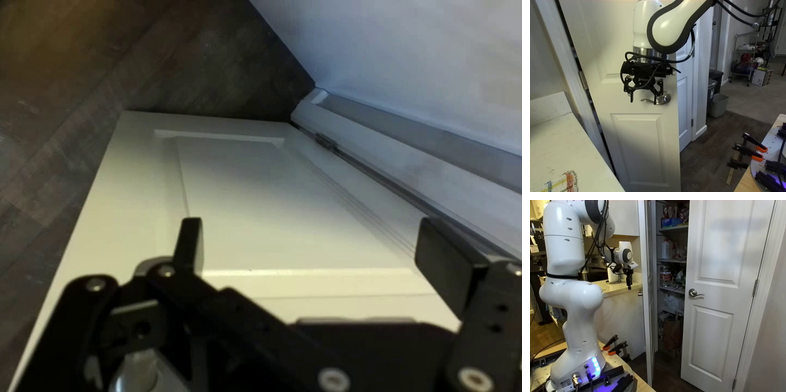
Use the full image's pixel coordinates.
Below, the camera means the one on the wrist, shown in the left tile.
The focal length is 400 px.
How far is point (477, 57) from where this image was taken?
454mm

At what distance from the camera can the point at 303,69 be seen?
1.14m

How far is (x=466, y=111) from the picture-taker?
564 millimetres

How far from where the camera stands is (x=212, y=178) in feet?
2.00

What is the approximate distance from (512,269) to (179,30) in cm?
103.6

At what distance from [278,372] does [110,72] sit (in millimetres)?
1073

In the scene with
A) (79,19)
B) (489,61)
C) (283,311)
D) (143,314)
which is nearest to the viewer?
(143,314)

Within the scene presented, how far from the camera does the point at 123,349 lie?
0.11 meters

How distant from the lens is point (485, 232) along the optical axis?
1.631 ft

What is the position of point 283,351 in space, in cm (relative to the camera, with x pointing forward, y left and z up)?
(7.7, -0.4, -3.0)

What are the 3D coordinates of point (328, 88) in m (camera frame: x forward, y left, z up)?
(1.067, -0.179, 0.284)

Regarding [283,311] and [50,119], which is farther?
[50,119]

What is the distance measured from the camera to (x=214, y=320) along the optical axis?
0.09 meters

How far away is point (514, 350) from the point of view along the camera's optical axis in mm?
82

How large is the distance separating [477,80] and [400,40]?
4.80 inches

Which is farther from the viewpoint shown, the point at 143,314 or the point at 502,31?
the point at 502,31

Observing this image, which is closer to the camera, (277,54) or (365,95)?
(365,95)

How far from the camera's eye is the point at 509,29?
15.14 inches

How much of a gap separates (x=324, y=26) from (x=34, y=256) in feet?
3.27

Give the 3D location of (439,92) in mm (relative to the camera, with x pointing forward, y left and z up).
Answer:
(584, -253, 148)

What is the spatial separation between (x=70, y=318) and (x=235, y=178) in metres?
0.54

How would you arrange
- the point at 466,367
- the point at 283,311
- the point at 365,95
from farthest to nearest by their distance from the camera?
the point at 365,95 > the point at 283,311 > the point at 466,367

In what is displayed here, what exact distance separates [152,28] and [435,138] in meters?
0.73
